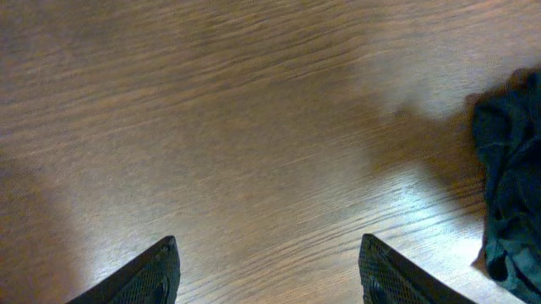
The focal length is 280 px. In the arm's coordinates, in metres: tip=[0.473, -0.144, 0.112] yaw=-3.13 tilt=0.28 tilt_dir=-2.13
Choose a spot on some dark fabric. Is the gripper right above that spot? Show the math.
Dark fabric: at (505, 127)
Going straight down, the gripper lands at: (245, 163)
Error right in the image ≈ 0.216 m
Error up in the image ≈ 0.028 m
Image right, in the arm's axes = (cos(yaw), sin(yaw)) = (cos(-3.13), sin(-3.13)) = (-1.000, -0.012)
Image up, in the arm's axes = (-sin(yaw), cos(yaw)) = (0.012, -1.000)
Move = error right × image right + error up × image up = 0.216 × (-1.000, -0.012) + 0.028 × (0.012, -1.000) = (-0.216, -0.031) m
Target = tip + move = (0.473, -0.144) + (-0.216, -0.031) = (0.257, -0.175) m
Length of the move = √((-0.216)² + (-0.031)²) = 0.218 m
Lined up (within 0.02 m)? 0.218 ≥ 0.02, so no
